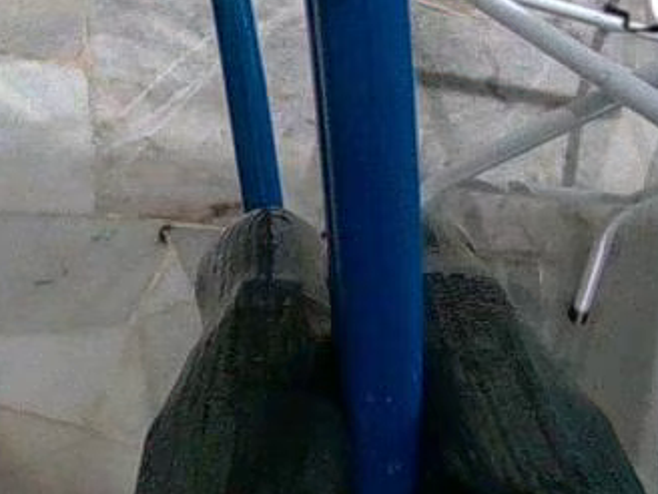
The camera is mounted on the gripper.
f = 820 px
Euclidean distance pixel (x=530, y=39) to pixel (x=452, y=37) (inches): 12
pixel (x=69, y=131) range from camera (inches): 31
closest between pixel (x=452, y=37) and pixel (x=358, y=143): pixel (x=358, y=143)
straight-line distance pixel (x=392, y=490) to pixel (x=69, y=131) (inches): 30
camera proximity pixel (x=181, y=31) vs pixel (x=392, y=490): pixel (x=392, y=490)
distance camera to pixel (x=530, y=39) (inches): 28
